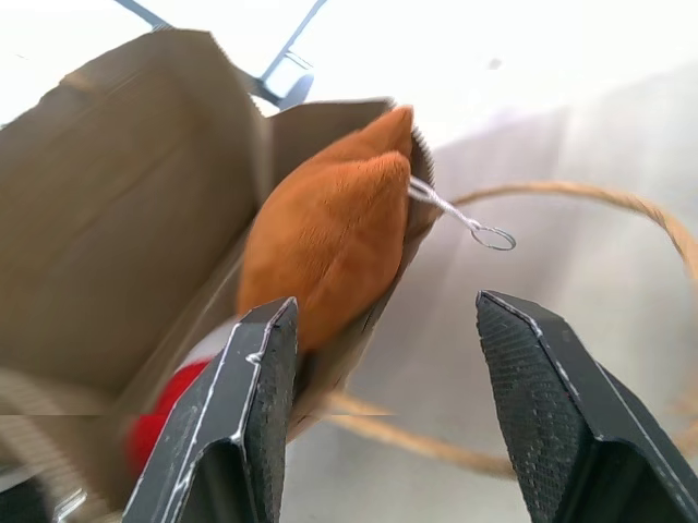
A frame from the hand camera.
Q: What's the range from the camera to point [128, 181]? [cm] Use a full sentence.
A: In this image, the depth of point [128, 181] is roughly 24.8 centimeters.
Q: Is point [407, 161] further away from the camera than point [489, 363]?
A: yes
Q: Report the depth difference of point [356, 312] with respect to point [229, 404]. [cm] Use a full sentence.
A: Depth-wise, point [356, 312] exceeds point [229, 404] by 11.8 centimeters.
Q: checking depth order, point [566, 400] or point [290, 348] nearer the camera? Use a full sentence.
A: The nearer to the camera, of point [566, 400] and point [290, 348], is point [566, 400].
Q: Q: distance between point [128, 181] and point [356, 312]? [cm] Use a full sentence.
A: Taking depth into account, point [128, 181] and point [356, 312] are 16.1 centimeters apart.
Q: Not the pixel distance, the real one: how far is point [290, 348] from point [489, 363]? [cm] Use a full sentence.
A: Going straight from point [290, 348] to point [489, 363] covers 4.5 centimeters.
